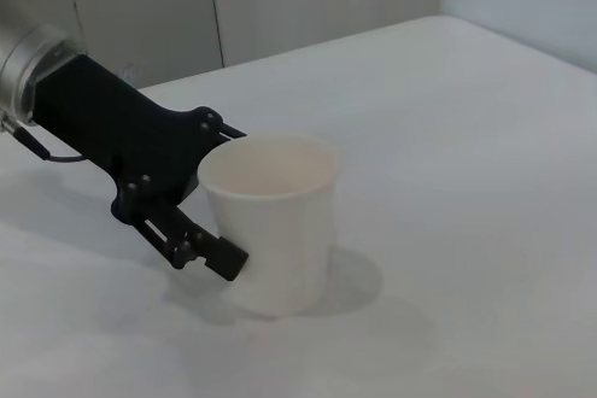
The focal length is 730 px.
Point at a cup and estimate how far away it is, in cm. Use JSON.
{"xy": [274, 222], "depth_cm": 35.5}
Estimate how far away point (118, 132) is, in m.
0.371
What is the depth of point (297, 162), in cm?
38.0
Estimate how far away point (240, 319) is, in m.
0.406
